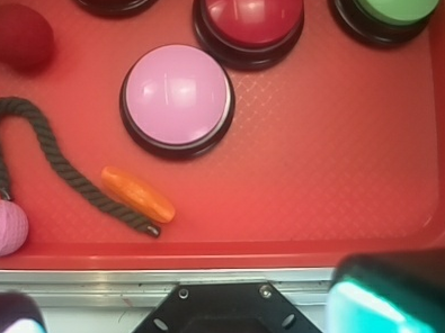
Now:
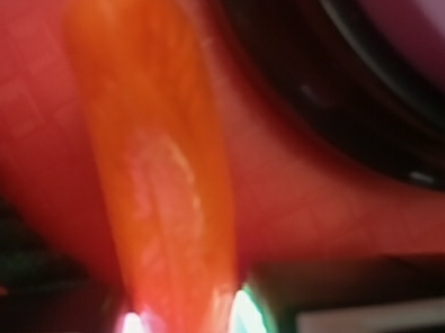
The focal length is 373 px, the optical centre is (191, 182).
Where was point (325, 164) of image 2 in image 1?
[170, 163]
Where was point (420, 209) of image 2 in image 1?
[197, 165]
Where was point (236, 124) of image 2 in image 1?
[148, 161]
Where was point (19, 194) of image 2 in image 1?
[107, 192]
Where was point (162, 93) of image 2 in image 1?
[130, 160]
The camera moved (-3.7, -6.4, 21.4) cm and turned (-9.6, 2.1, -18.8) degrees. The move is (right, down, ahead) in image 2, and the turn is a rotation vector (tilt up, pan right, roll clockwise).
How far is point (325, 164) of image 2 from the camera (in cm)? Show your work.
Match in image 1: (170, 163)
Lens distortion: small
With the camera's turn undone = (170, 163) rotated by (9.6, -2.1, 18.8) degrees = (174, 92)
Shift in x = 174 - 325 = -151 px
Pixels from centre = 174 - 191 = -17 px
Depth = (focal length * move right - pixels from centre * move ahead) / shift = (373 * (-3.7) - (-17) * 21.4) / (-151) = (-1380.1 - (-363.8)) / (-151) = -1016.3 / (-151) = 6.7 cm
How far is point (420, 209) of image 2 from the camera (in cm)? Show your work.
Match in image 1: (197, 165)
Lens distortion: too large to triangulate
Depth: about 6.7 cm
